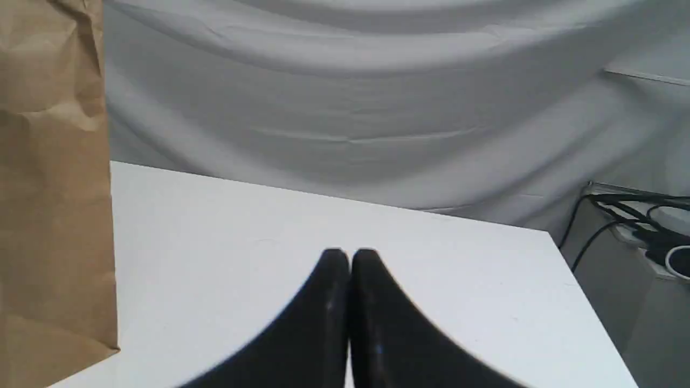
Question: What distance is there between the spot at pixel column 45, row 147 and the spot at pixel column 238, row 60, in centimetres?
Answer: Around 82.9 centimetres

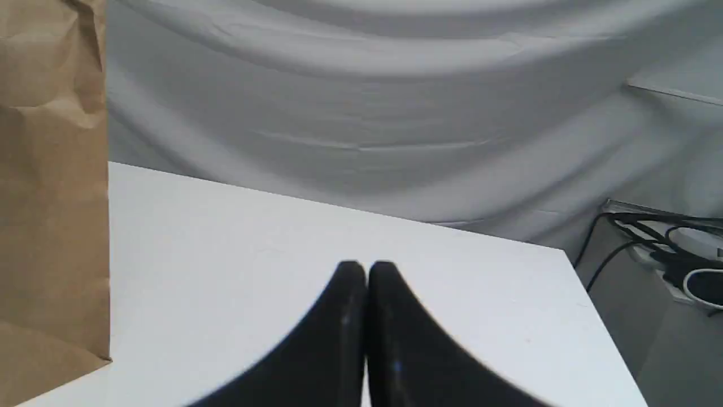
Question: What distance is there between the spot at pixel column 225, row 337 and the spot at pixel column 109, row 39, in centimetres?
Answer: Around 89.2 centimetres

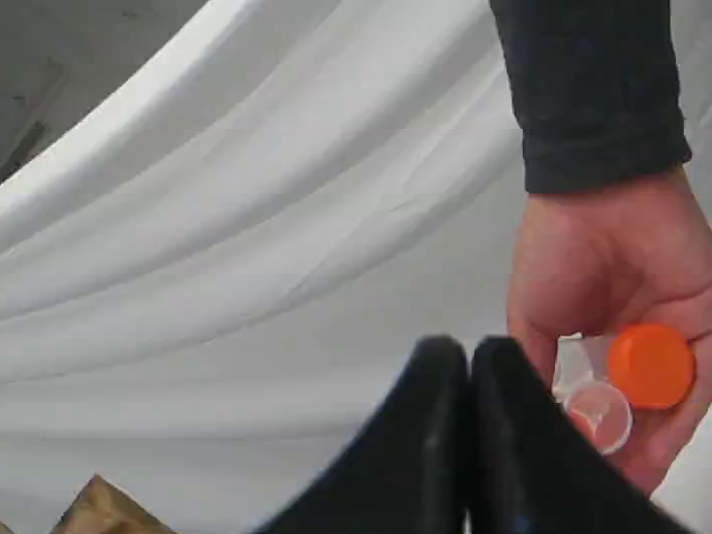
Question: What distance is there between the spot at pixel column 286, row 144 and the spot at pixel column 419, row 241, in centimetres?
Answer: Around 20.8 centimetres

